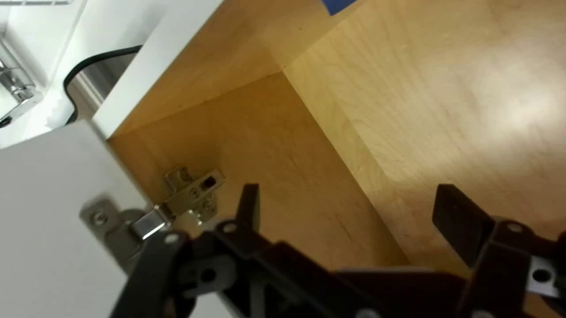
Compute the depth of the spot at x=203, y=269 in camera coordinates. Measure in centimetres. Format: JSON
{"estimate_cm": 11.2}

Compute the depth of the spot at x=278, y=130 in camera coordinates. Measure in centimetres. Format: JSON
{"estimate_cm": 39.2}

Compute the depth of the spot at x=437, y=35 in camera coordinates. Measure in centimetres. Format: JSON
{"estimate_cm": 35.1}

